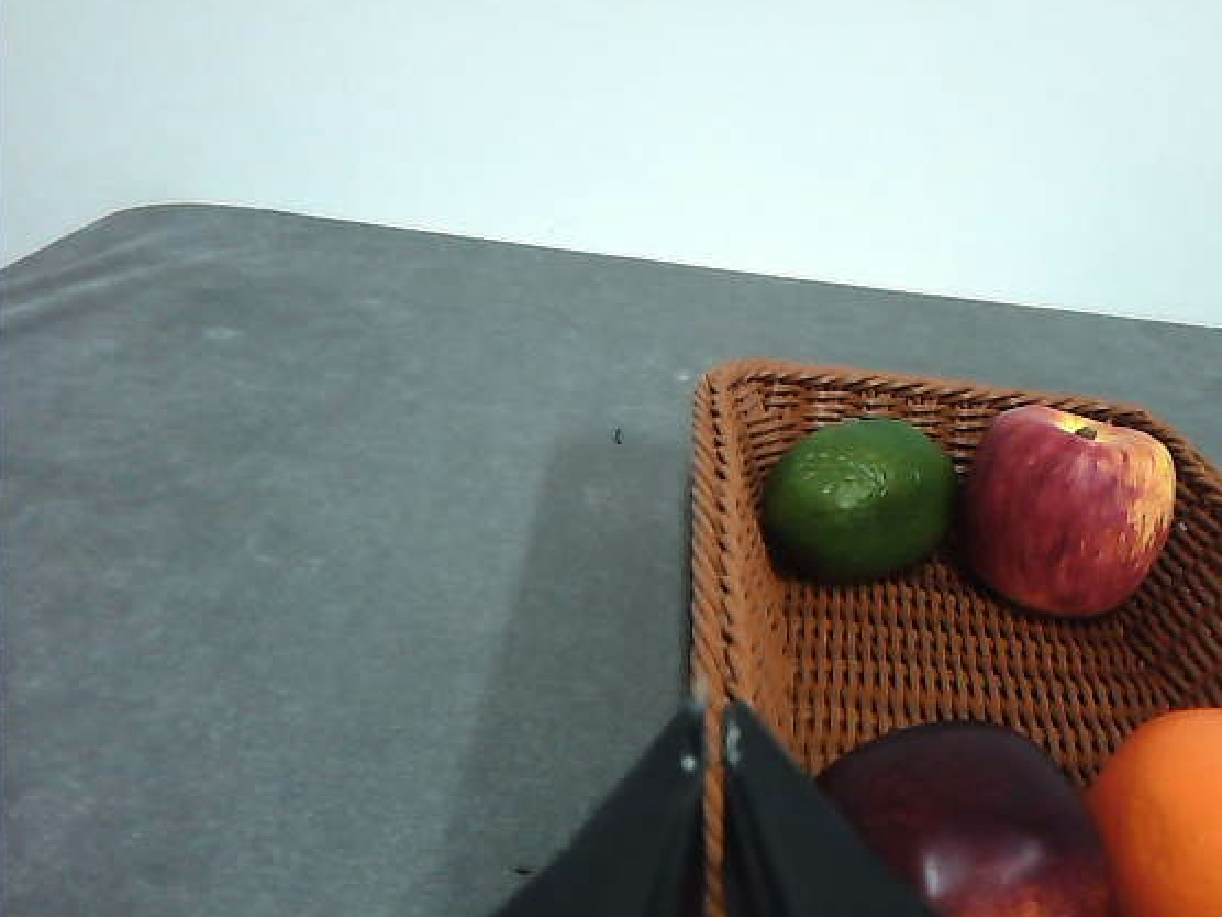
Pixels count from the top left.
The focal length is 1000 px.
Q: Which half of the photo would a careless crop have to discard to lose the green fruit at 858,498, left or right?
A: right
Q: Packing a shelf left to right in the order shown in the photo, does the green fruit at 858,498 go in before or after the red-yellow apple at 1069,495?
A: before
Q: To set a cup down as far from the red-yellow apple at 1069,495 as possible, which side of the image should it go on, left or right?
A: left
